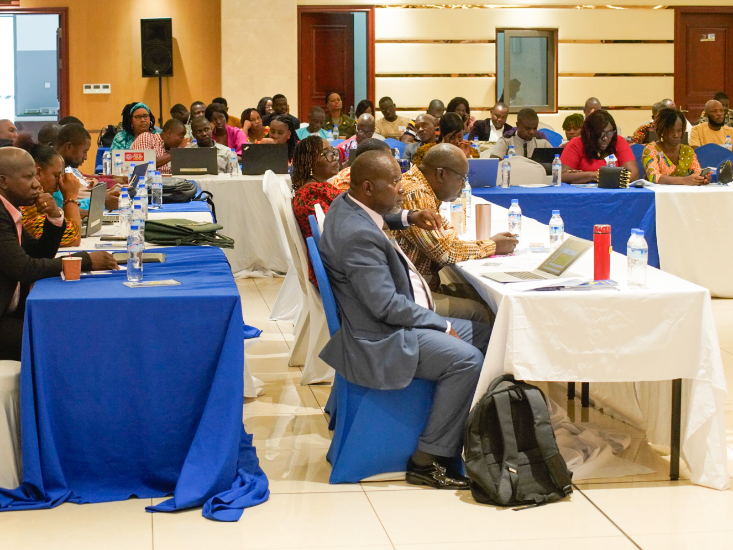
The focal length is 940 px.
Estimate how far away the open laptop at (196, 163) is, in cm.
734.4
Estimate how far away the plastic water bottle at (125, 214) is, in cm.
441.8
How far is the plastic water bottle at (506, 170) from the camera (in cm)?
643.0
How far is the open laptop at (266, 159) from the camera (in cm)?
742.6
